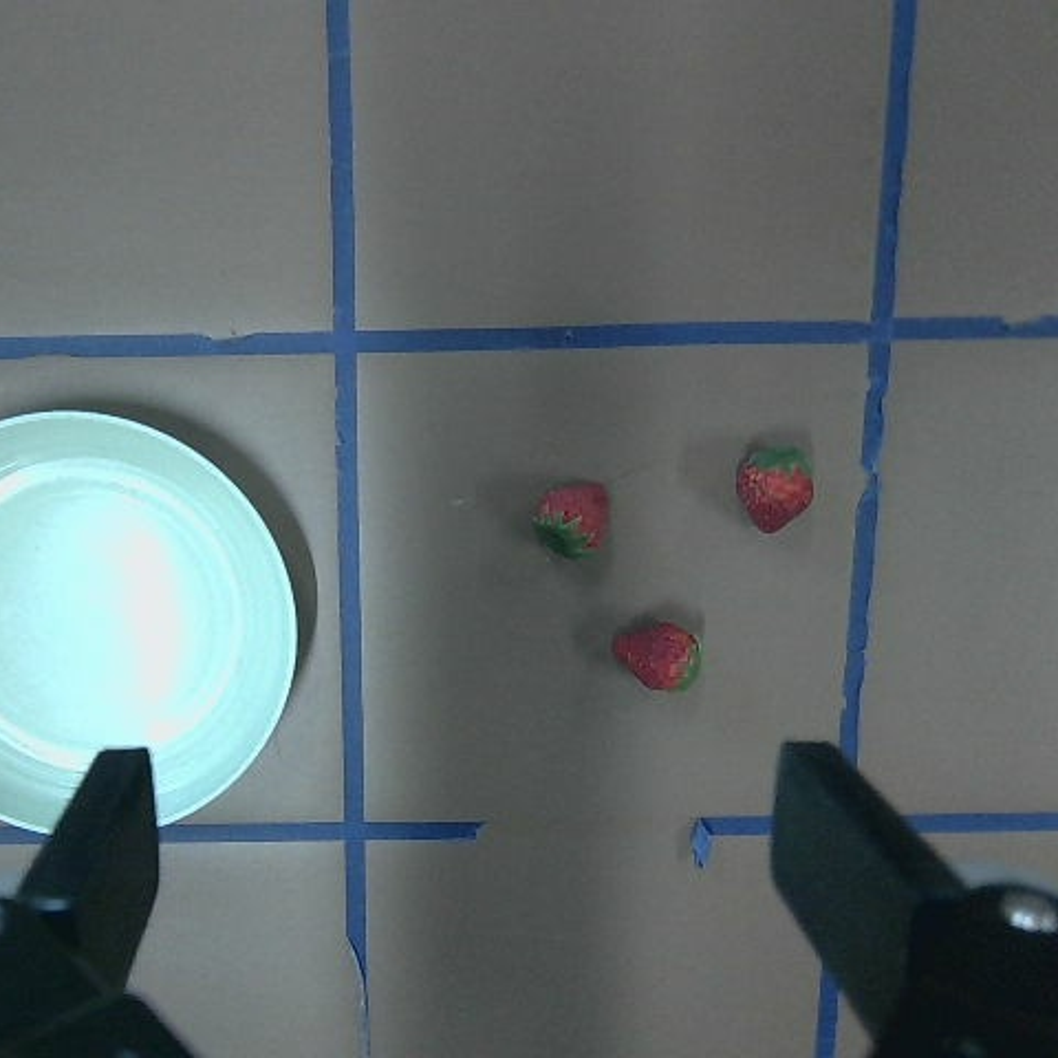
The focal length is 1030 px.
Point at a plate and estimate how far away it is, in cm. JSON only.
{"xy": [78, 594], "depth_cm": 47.8}
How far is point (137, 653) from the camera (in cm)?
48.3
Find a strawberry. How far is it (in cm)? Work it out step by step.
Location: (774, 474)
Endpoints: (774, 448), (774, 532)
Apparent size = 532 − 448 = 84 px
Real size ≈ 3.7 cm
Distance = focal length × real size ÷ apparent size = 1030 × 3.7 ÷ 84 = 45.4 cm
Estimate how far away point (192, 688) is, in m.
0.486
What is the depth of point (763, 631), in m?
0.483
